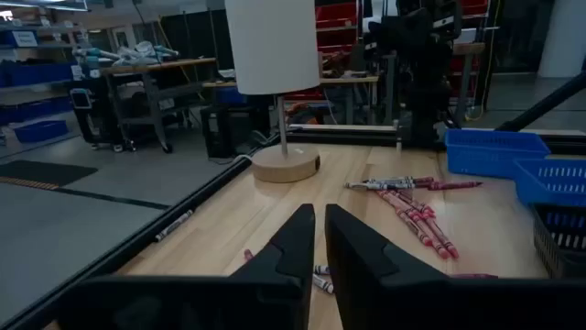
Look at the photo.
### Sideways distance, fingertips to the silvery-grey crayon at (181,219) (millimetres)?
left by 187

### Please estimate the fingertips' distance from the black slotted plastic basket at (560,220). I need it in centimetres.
36.8

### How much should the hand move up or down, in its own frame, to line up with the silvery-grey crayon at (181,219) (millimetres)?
down by 177

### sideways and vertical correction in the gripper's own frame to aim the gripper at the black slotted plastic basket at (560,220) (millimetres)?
right by 290, down by 114

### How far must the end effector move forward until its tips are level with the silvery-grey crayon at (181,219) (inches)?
12.1

